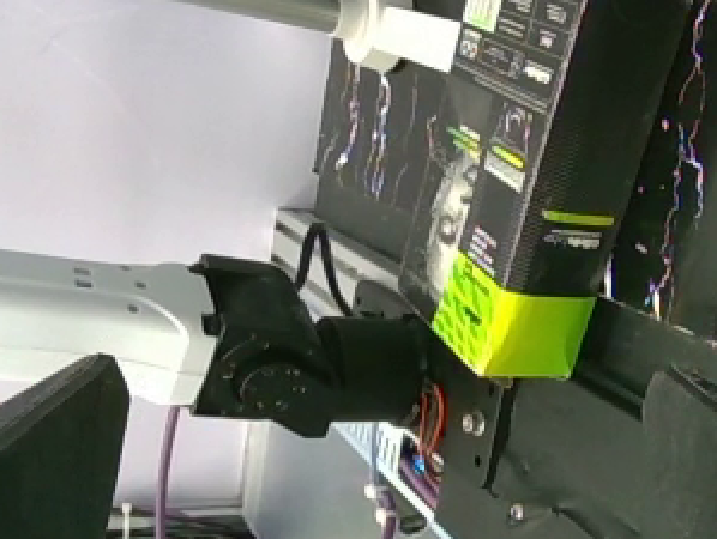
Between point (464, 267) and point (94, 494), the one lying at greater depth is point (464, 267).
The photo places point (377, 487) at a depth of 62.4 centimeters.
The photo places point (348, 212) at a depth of 71.1 centimeters.
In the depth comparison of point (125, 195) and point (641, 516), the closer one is point (641, 516).
